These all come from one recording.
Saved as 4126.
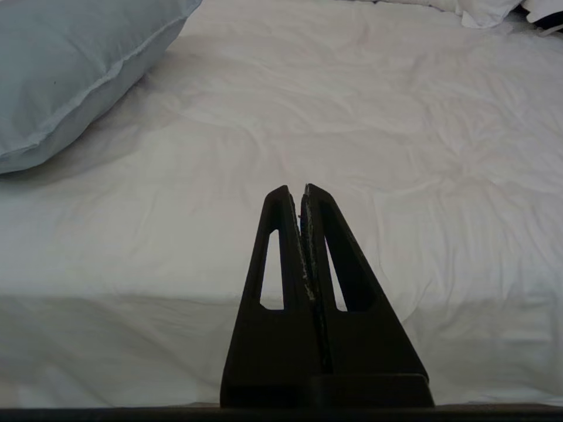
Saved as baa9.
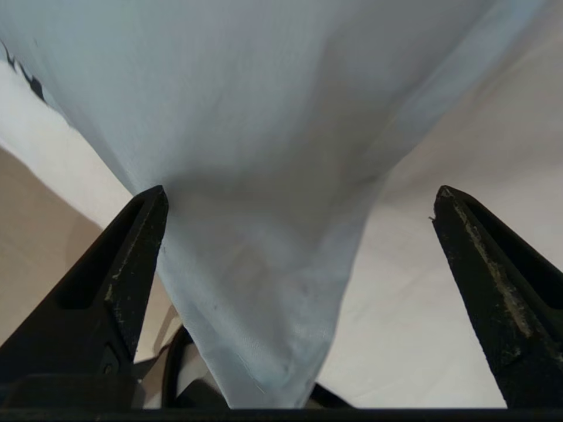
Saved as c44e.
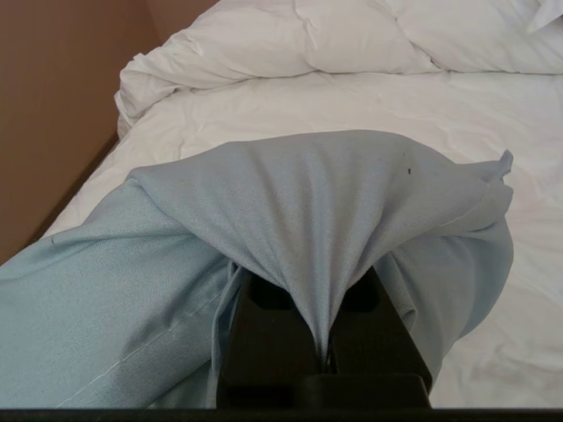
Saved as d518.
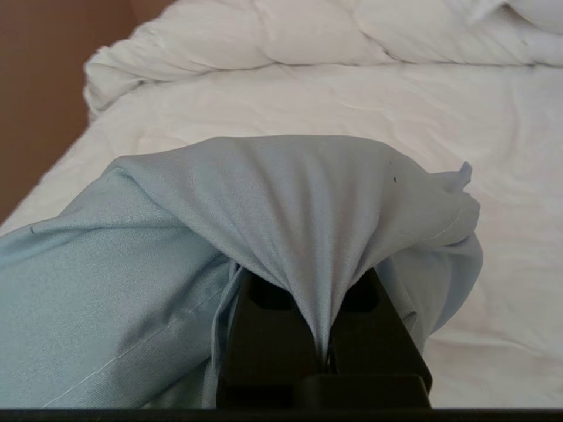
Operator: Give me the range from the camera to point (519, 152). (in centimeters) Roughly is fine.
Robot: 73 centimetres
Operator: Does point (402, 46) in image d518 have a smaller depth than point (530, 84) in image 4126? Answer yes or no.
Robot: no
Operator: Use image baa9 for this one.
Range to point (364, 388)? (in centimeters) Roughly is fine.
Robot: 24 centimetres
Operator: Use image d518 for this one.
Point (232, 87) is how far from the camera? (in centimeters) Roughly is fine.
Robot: 106 centimetres
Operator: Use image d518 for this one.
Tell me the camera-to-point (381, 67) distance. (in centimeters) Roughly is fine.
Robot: 102 centimetres
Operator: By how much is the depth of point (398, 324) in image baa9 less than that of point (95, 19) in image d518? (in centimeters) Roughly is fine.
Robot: 181 centimetres
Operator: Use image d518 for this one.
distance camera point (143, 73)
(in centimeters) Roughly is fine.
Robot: 112 centimetres
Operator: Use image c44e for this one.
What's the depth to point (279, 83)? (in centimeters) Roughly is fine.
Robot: 108 centimetres
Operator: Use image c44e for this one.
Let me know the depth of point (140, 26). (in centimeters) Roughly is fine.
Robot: 221 centimetres
